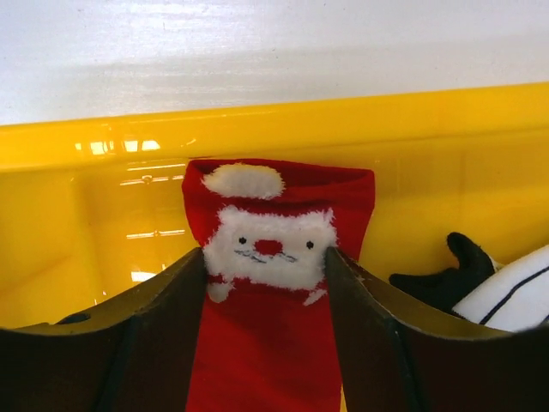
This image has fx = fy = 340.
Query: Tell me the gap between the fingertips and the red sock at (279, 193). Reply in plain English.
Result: Measured from the fingertips, the red sock at (279, 193) is 3.8cm away.
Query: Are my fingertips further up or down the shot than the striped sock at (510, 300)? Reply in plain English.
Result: In the shot, the fingertips appear further up.
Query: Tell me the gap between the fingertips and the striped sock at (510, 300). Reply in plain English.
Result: Measured from the fingertips, the striped sock at (510, 300) is 9.6cm away.
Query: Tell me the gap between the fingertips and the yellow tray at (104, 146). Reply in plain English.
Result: Measured from the fingertips, the yellow tray at (104, 146) is 8.5cm away.
